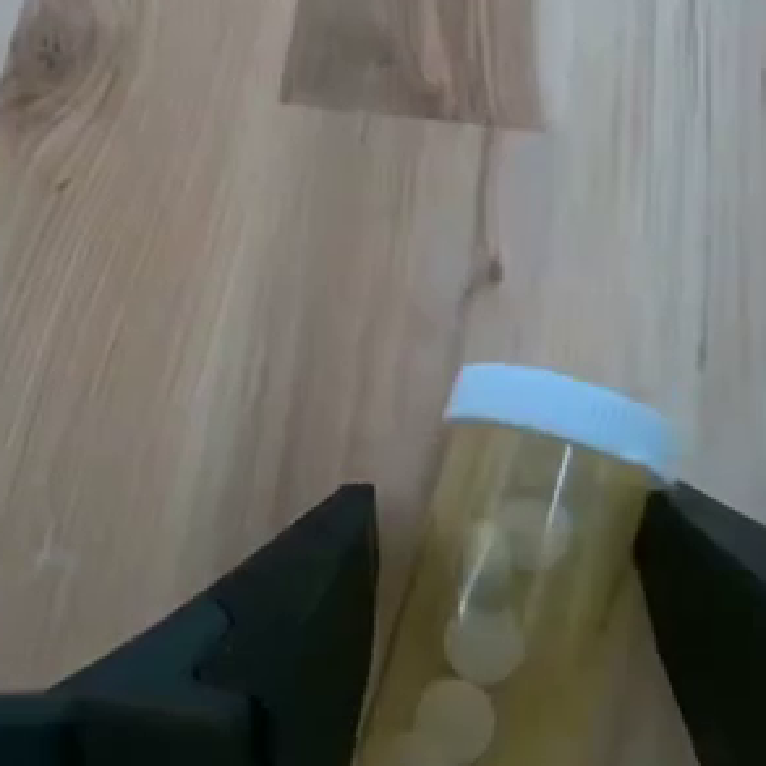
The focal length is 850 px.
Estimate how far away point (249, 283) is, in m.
0.110
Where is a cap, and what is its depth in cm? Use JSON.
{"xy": [511, 396], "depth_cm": 9.7}
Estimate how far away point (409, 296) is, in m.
0.109
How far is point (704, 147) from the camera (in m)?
0.114
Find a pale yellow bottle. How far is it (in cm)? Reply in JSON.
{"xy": [477, 749], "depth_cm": 9.1}
